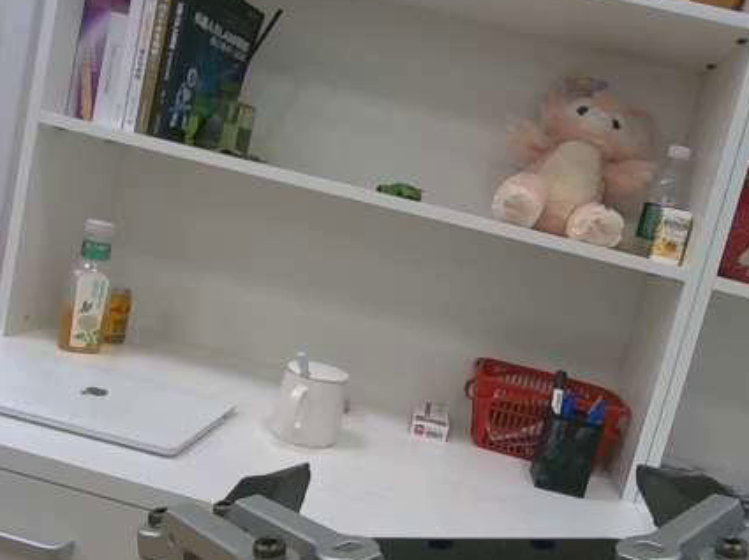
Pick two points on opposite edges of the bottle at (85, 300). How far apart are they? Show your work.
Actual size ~ 20.4 cm
Opposite edges: (77, 350), (100, 220)
Apparent size = sqrt((100 - 77)**2 + (350 - 220)**2) = 132 px
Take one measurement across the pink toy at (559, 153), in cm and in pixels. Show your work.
Actual size ~ 22.3 cm
Opposite edges: (510, 141), (651, 176)
Apparent size = sqrt((651 - 510)**2 + (176 - 141)**2) = 145 px
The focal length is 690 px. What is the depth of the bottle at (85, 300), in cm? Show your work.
Distance from the camera = focal length * actual size / apparent size = 690 * 20.4 / 132 = 106.6 cm
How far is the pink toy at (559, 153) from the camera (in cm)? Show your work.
Distance from the camera = focal length * actual size / apparent size = 690 * 22.3 / 145 = 106.1 cm
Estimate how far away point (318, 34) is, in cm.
119.6
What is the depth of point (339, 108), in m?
1.209
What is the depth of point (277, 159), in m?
1.227
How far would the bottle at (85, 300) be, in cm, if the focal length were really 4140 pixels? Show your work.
Distance from the camera = focal length * actual size / apparent size = 4140 * 20.4 / 132 = 639.8 cm
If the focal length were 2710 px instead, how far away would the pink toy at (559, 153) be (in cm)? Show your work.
Distance from the camera = focal length * actual size / apparent size = 2710 * 22.3 / 145 = 416.8 cm
